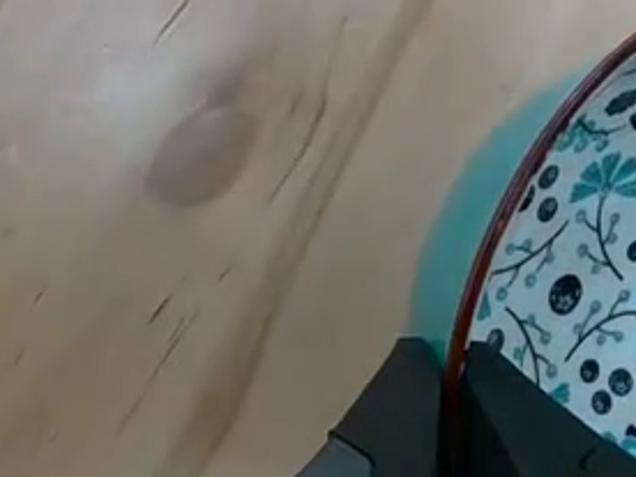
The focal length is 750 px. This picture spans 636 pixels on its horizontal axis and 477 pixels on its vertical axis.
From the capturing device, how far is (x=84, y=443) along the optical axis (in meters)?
0.155

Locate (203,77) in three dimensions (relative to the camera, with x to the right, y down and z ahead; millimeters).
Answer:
(-25, -35, 168)

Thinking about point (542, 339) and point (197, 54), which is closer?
point (542, 339)

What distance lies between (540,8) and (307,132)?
0.081 metres

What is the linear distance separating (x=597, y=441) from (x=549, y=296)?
72 millimetres

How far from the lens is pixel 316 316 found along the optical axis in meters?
0.176

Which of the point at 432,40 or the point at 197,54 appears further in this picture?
the point at 432,40

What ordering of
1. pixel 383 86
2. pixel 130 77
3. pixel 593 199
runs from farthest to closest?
1. pixel 383 86
2. pixel 130 77
3. pixel 593 199

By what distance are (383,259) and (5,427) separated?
9.0cm

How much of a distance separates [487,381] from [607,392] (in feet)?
0.242

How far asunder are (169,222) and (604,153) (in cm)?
9.1

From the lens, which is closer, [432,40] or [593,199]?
[593,199]

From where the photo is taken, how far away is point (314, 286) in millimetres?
176

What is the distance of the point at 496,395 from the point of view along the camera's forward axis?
0.085 meters

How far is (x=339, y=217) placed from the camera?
17.9cm

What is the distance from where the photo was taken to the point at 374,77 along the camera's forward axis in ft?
0.604

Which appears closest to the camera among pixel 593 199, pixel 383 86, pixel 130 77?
pixel 593 199

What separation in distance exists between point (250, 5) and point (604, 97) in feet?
0.274

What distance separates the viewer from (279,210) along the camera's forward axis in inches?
6.83

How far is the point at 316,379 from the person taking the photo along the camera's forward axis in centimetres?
17.5

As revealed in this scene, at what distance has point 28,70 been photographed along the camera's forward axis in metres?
0.155

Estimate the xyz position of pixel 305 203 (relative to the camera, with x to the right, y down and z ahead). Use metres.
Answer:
(-0.003, -0.008, 0.176)

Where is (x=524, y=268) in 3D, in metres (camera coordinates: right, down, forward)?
(0.039, 0.006, 0.137)
